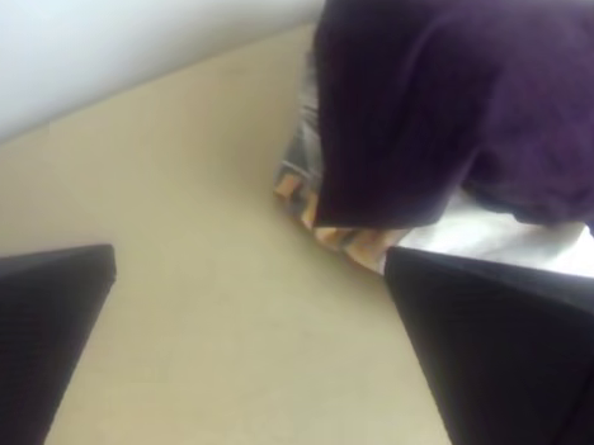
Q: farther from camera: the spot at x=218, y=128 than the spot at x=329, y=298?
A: yes
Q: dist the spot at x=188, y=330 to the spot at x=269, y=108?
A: 23.5 cm
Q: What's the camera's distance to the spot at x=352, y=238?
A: 27.4 cm
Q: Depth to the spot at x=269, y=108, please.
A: 43.6 cm
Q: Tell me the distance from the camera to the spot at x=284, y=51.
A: 47.6 cm
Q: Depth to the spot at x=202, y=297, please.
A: 35.3 cm
